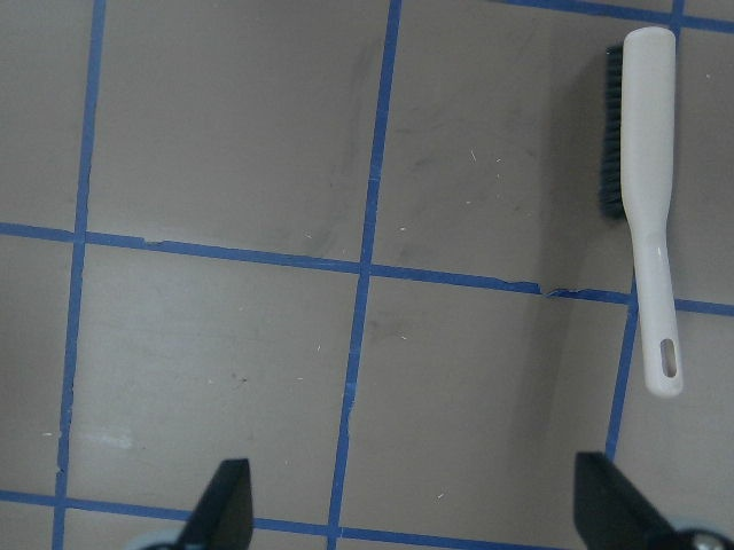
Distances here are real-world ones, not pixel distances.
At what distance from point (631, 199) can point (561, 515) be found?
28.7 cm

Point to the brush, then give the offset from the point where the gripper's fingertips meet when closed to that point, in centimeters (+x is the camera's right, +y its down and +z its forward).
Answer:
(646, 172), offset (19.7, -13.7, 24.1)

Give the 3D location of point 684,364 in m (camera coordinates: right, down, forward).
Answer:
(0.280, 0.078, 0.471)

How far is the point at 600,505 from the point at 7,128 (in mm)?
511

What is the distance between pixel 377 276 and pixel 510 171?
144mm

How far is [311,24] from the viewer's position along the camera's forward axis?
439mm

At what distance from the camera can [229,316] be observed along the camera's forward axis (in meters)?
0.461

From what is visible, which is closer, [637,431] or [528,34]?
[528,34]

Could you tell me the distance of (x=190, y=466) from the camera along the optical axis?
473 mm

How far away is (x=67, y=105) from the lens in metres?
0.443

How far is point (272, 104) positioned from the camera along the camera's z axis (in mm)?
445

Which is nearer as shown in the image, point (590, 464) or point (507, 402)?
point (590, 464)

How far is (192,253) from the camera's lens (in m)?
0.456

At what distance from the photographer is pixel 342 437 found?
1.551 feet

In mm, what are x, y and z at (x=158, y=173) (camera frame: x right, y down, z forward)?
(-177, -87, 449)

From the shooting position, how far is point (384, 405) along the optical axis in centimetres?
47.0

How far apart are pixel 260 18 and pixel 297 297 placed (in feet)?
0.766
